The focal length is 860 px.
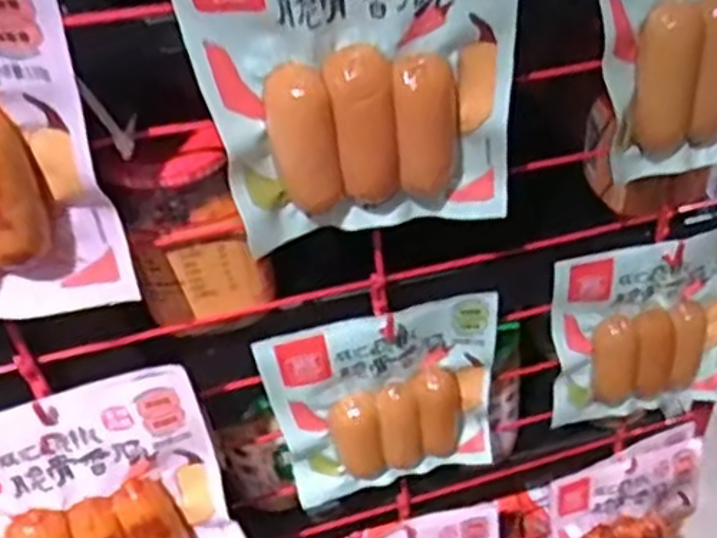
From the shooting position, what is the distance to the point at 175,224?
42.6 centimetres

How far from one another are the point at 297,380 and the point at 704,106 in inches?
9.97

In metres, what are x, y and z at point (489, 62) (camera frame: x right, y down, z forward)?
(0.056, -0.086, 0.366)

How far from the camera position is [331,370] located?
1.560ft

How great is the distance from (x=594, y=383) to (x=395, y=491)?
159mm

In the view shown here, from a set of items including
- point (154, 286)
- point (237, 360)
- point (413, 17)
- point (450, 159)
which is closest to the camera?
point (413, 17)

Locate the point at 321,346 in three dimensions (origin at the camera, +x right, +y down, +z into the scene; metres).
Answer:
(-0.018, 0.041, 0.463)

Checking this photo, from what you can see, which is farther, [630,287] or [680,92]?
[630,287]

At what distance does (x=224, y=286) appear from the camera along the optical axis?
0.443m

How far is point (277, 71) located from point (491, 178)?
107mm

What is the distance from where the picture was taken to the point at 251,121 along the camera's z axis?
370 millimetres

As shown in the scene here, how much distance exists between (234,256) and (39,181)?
0.321 ft

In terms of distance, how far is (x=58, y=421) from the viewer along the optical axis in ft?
1.457

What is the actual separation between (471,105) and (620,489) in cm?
37.6

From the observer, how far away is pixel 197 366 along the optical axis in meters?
0.487

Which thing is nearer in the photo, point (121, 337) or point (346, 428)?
point (121, 337)

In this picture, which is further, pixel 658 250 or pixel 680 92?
pixel 658 250

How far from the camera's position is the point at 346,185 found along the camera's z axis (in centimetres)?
38.8

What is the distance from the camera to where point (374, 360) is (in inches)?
18.83

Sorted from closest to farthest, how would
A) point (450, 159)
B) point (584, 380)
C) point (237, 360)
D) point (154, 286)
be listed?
point (450, 159) < point (154, 286) < point (237, 360) < point (584, 380)

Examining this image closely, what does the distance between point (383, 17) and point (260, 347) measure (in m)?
0.186

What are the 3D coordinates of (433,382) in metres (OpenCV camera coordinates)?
(0.045, 0.066, 0.503)

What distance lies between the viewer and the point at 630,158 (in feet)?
1.387
